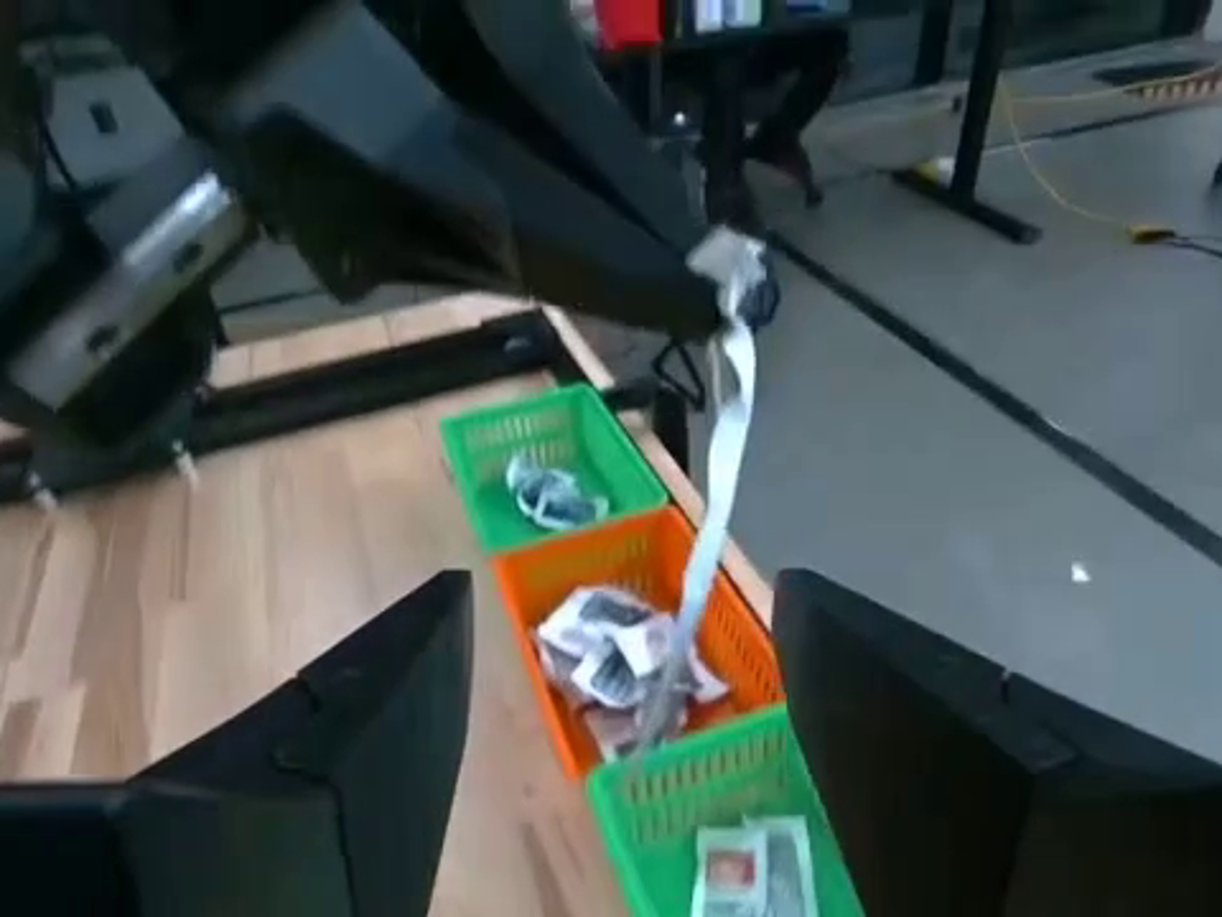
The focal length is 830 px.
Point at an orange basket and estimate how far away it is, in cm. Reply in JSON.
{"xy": [630, 556], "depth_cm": 48.8}
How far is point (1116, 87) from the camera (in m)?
3.834
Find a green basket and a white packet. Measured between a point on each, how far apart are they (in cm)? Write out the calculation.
Green basket: at (726, 775), depth ≈ 36.9 cm
White packet: at (731, 849), depth ≈ 36.3 cm
Difference in the image plane ≈ 3.1 cm
Depth difference = 36.9 - 36.3 = 0.6 cm
Distance = √(difference in the image plane² + depth difference²) = √(3.1² + 0.6²) = 3.2 cm
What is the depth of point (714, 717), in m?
0.422
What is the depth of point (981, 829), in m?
0.063
